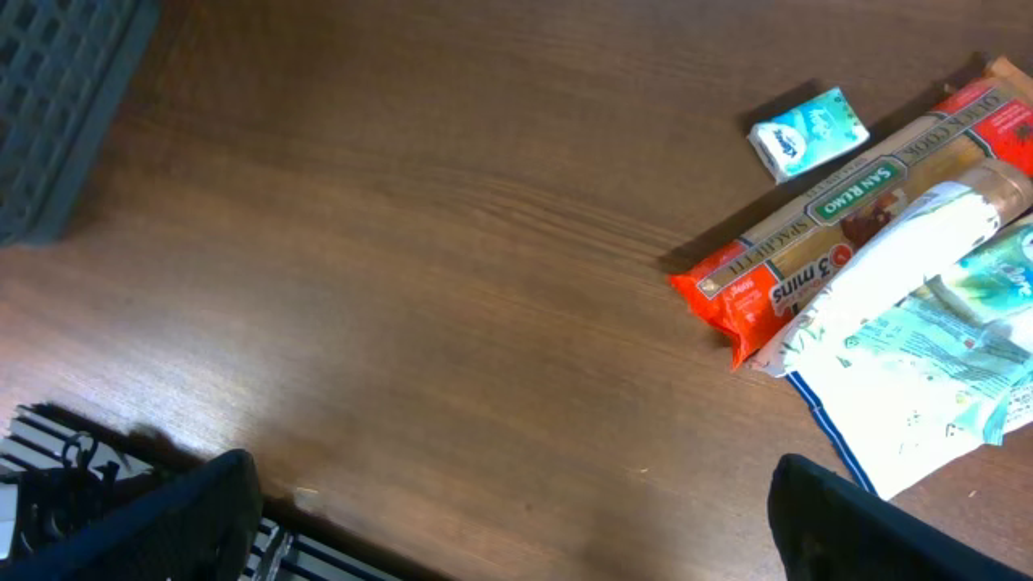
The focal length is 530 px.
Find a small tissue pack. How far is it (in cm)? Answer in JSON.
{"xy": [809, 133], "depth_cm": 42.6}
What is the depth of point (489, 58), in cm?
52.4
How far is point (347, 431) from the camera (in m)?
0.489
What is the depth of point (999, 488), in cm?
39.0
